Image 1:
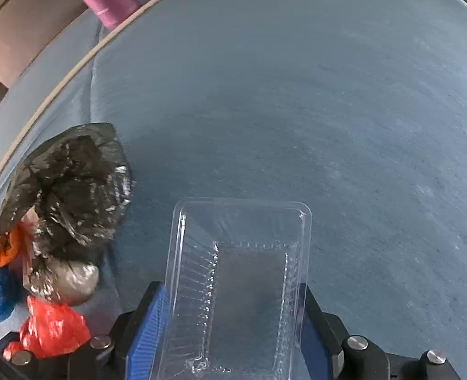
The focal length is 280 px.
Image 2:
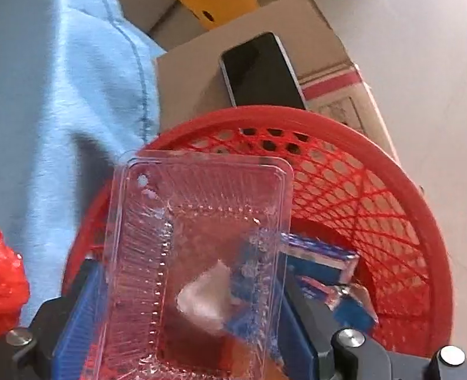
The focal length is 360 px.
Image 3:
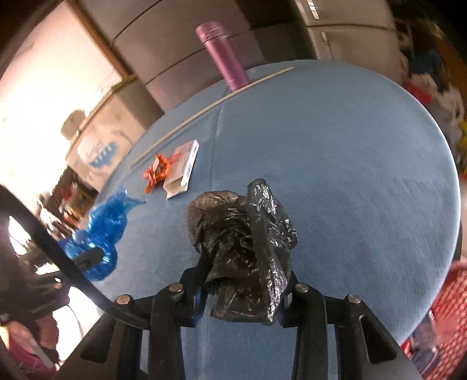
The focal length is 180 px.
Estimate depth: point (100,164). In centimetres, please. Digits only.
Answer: 115.1
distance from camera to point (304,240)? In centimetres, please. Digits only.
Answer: 14.4
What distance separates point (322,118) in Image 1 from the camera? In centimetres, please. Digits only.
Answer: 16.3
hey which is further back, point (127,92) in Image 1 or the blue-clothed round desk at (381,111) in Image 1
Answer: point (127,92) in Image 1
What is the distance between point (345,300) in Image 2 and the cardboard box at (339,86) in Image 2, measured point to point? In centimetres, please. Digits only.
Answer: 20.5
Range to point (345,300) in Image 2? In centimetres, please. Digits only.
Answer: 22.1
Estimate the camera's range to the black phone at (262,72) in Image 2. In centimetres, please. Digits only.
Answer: 36.0
